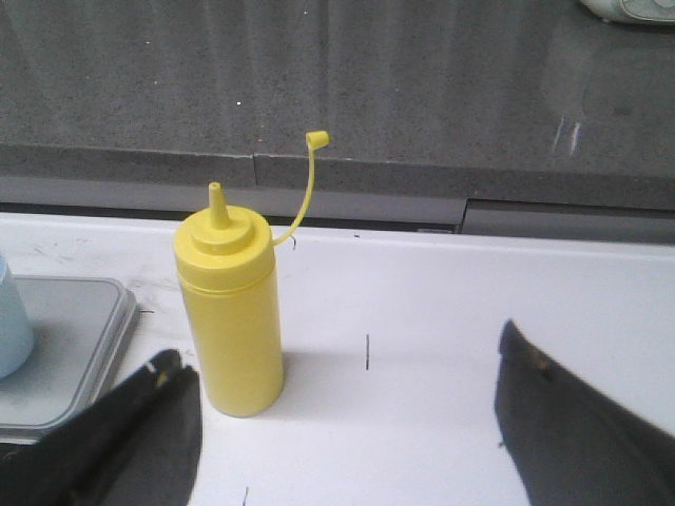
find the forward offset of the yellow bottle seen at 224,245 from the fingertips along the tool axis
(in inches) 7.2
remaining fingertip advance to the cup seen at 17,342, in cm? 22.7
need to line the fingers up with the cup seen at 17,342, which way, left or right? left
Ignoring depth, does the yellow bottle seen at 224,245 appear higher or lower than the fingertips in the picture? higher
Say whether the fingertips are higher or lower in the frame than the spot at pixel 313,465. higher
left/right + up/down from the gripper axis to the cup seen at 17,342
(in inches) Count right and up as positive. [-9.1, -5.1]
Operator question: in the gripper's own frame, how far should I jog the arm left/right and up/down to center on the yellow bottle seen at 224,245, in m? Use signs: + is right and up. [-0.068, -0.037]
